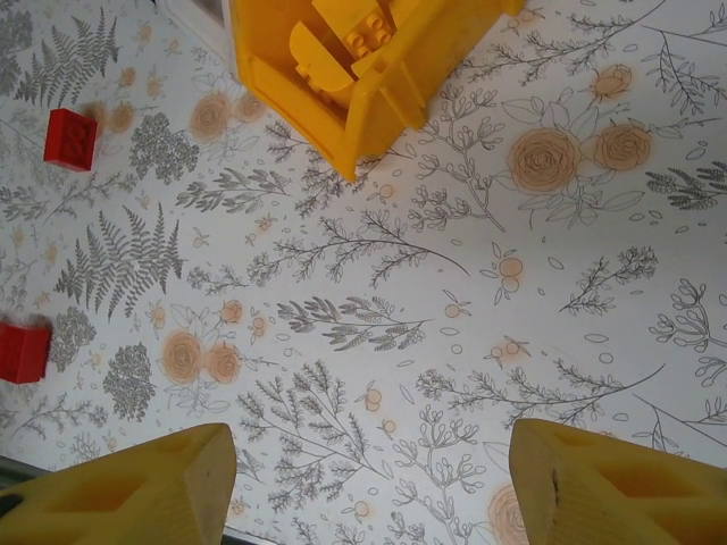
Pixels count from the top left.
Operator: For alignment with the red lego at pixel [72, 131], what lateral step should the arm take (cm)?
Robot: left by 26.4 centimetres
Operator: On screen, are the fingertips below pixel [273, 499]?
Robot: no
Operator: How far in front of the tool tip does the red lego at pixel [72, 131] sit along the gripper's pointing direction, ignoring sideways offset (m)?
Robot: 0.344 metres
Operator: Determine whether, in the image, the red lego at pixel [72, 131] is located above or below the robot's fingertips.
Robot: above
